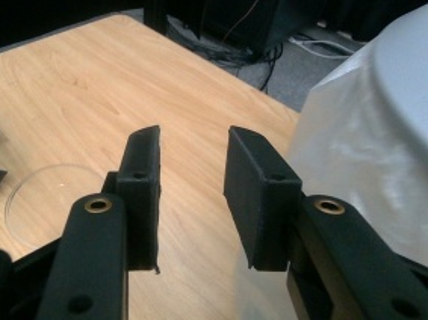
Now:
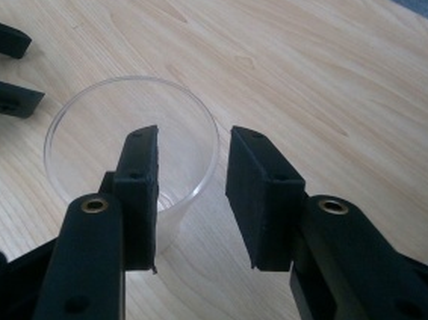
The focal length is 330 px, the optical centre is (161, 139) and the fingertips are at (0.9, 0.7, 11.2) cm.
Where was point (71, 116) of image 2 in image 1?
[27, 188]
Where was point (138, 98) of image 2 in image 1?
[78, 173]
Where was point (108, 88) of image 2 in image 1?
[56, 166]
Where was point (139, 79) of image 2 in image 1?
[81, 158]
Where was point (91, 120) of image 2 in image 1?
[42, 190]
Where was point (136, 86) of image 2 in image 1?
[78, 164]
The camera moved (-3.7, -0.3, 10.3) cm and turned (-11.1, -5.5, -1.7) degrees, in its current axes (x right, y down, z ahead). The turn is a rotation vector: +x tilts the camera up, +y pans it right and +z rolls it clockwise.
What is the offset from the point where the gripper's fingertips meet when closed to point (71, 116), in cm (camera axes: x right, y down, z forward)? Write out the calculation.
Match in image 1: (27, 188)
Lens distortion: small, but the shift is too small to rely on once the turn is undone
Estimated depth ≈ 14.6 cm
Right of the camera = (x − centre x) × depth ÷ focal length = (71 − 161) × 14.6 ÷ 330 = -4.0 cm
Down from the camera = (y − centre y) × depth ÷ focal length = (116 − 139) × 14.6 ÷ 330 = -1.0 cm
From the fingertips = (right, down, depth) − fingertips = (-4.0, -1.0, 14.6) − (0.9, 0.7, 11.2) = (-4.9, -1.7, 3.4) cm
Is that point where the fingertips would close? no
